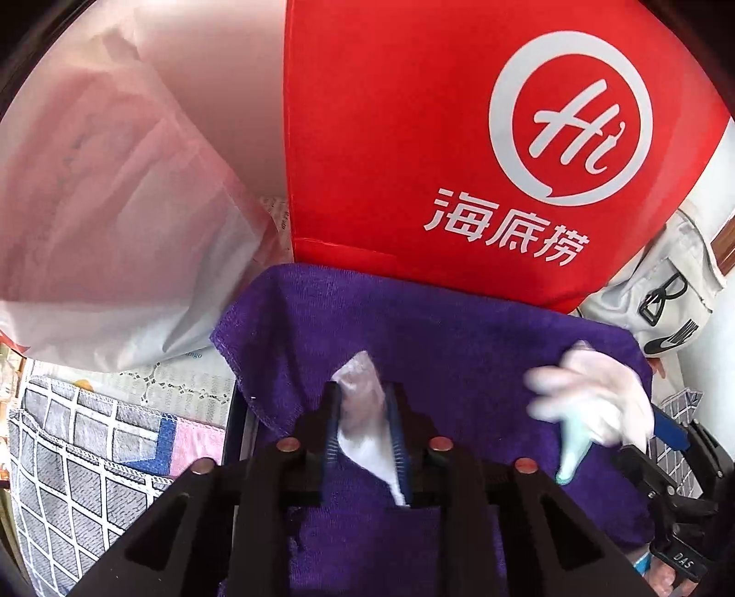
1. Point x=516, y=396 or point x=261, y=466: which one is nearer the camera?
point x=261, y=466
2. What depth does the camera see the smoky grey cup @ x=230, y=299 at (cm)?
not visible
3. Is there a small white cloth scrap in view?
yes
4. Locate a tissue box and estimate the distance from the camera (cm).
not in this picture
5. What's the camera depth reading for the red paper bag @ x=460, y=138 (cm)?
8.5
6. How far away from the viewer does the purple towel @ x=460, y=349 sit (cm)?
17.3
